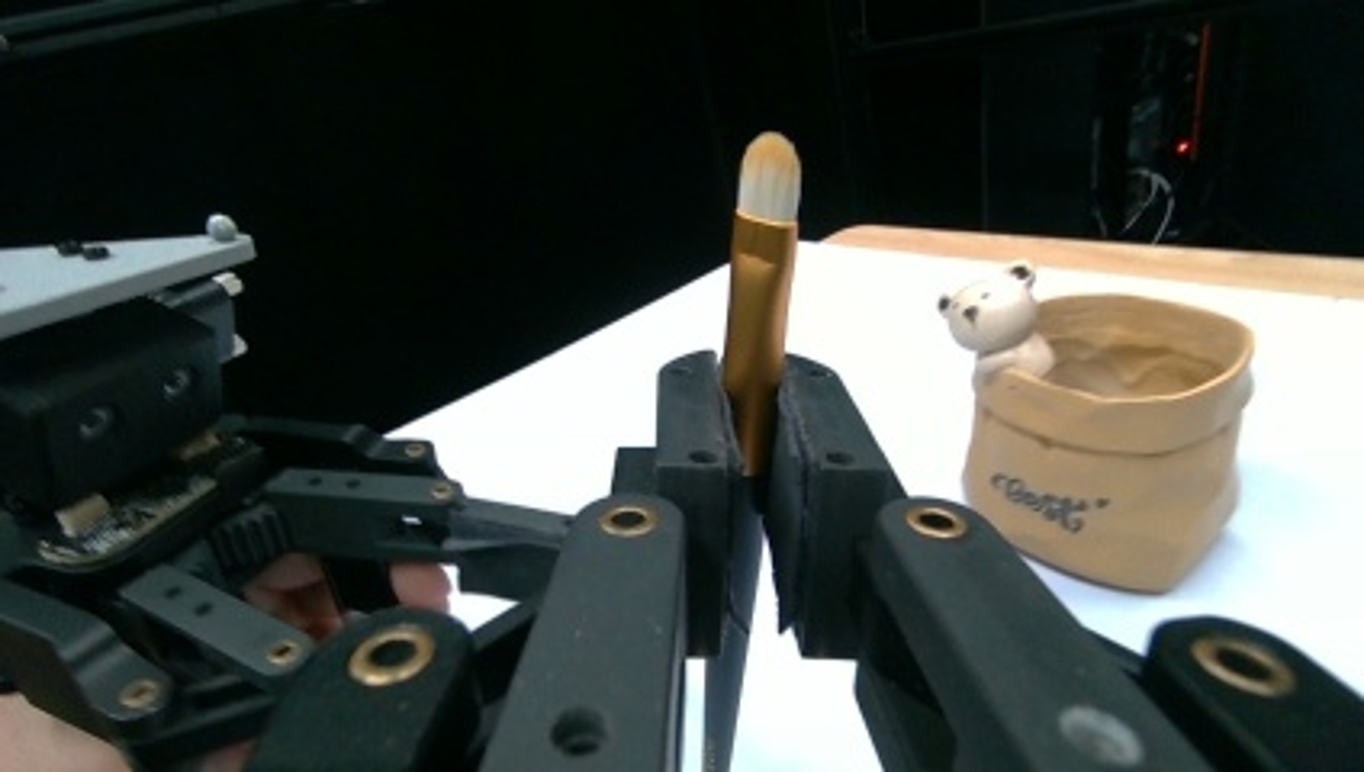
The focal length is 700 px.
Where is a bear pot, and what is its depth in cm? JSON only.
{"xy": [1111, 455], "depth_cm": 20.4}
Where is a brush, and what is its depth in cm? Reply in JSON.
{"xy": [760, 303], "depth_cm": 9.4}
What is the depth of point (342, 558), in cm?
17.6
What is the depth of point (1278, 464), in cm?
25.9
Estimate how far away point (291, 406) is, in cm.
103.3
